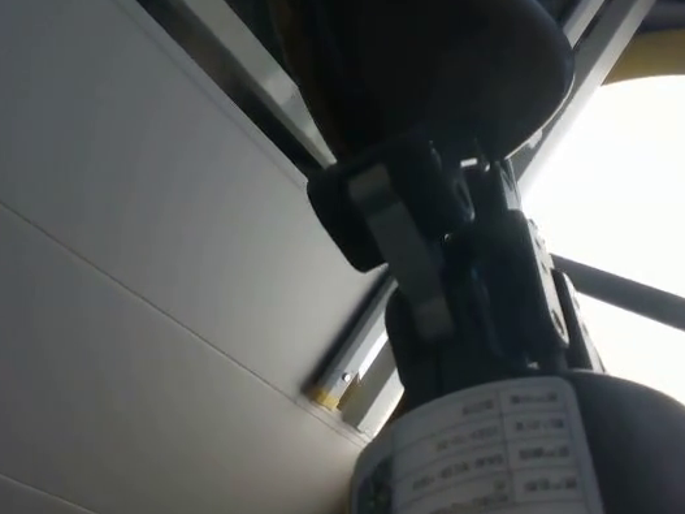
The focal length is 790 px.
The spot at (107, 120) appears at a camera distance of 1.387 meters.
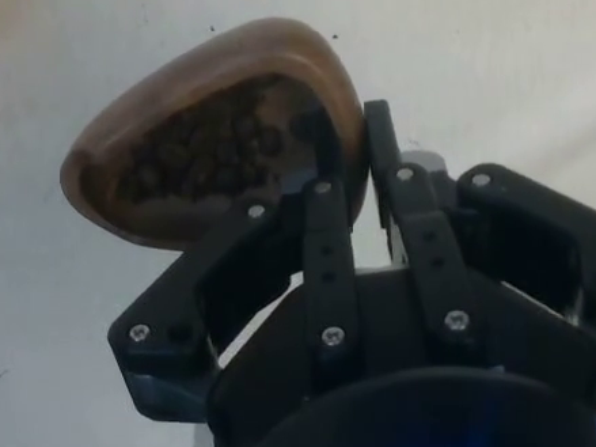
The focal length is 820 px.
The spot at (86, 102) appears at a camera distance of 0.467 meters.
